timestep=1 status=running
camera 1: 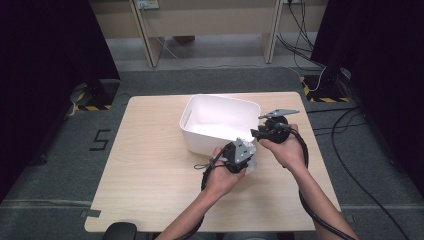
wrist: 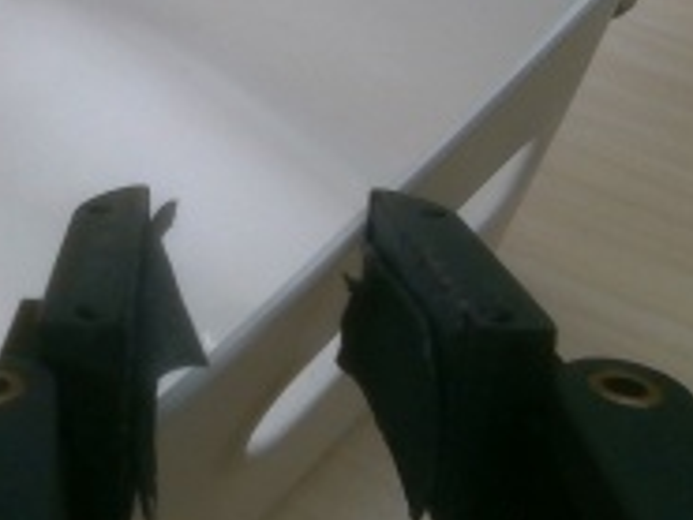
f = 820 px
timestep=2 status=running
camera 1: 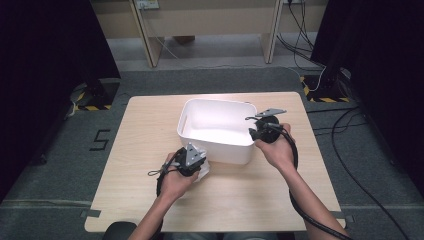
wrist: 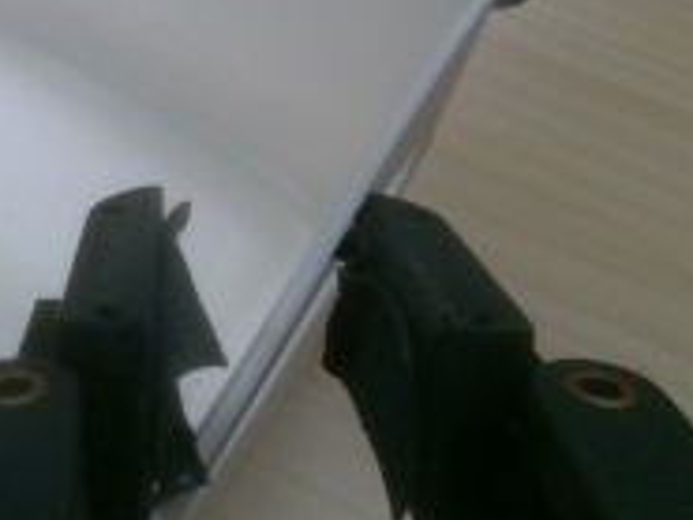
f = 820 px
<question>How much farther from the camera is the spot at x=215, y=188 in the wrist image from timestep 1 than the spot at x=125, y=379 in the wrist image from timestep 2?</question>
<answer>8.0in.</answer>
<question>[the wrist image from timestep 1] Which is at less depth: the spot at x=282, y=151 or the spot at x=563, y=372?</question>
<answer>The spot at x=563, y=372.</answer>
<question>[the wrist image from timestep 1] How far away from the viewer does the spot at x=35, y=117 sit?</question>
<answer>11.3in.</answer>
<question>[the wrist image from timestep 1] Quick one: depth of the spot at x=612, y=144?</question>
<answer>12.0in.</answer>
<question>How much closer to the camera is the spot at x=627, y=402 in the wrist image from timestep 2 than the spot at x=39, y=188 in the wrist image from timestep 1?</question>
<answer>7.7in.</answer>
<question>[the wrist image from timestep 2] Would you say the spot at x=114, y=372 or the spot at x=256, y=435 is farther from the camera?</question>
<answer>The spot at x=256, y=435.</answer>
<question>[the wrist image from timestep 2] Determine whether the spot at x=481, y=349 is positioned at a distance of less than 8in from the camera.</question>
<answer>Yes.</answer>
